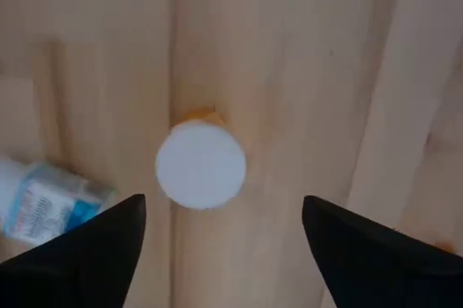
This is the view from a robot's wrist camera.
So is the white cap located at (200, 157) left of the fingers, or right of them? Left.
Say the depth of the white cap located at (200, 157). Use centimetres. 13.7 centimeters.
